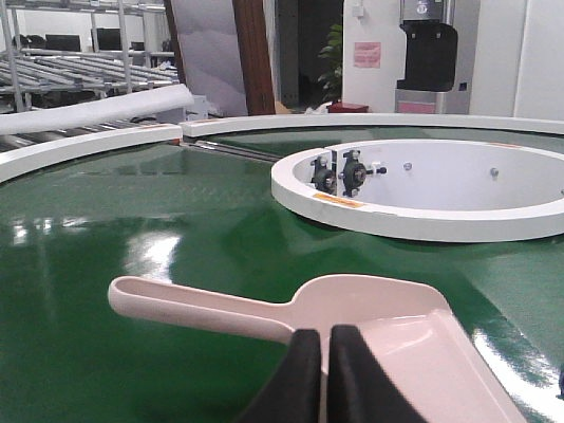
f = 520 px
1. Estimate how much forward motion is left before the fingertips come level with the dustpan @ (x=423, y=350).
Approximately 27.2 cm.
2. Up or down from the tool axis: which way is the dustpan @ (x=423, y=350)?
Down.
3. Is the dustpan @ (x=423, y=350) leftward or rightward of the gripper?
Right.
